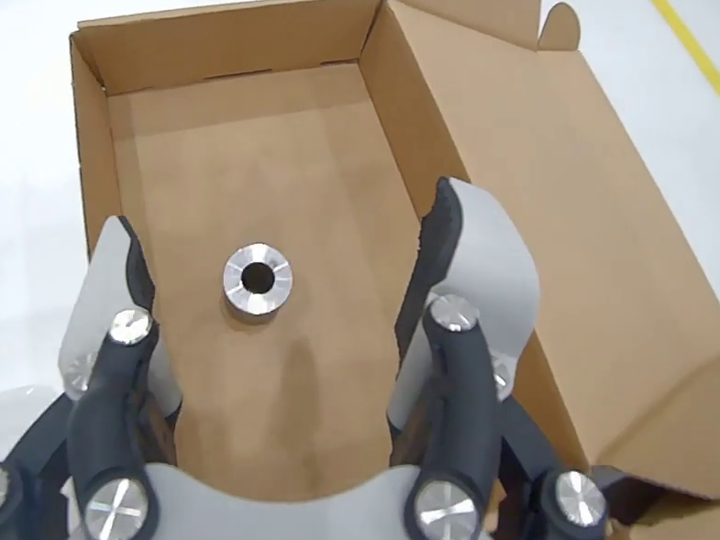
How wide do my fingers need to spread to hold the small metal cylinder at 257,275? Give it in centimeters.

3.7

